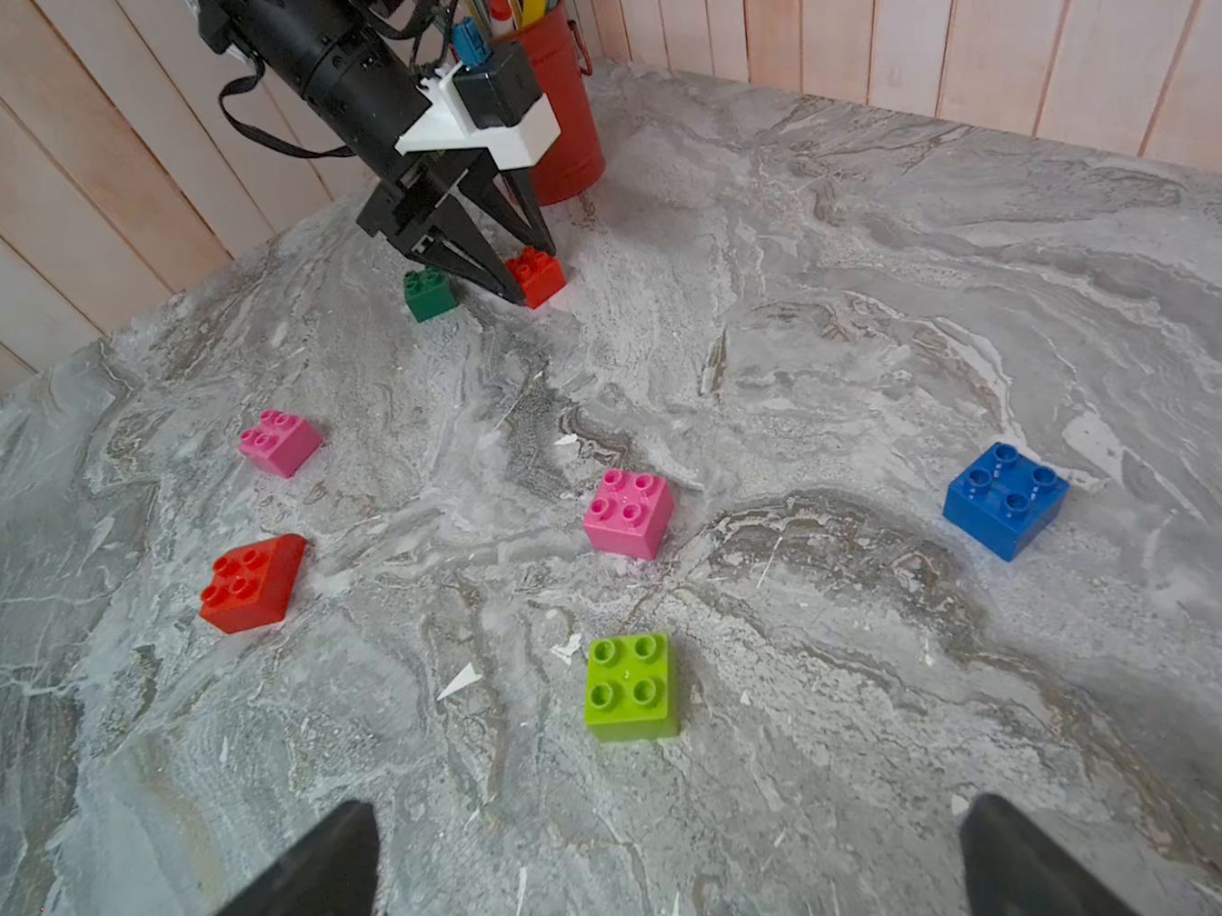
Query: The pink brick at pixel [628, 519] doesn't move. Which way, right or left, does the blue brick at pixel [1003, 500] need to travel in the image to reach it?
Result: left
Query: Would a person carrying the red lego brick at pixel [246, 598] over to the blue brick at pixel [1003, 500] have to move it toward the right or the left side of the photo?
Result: right
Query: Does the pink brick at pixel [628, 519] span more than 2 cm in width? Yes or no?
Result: yes
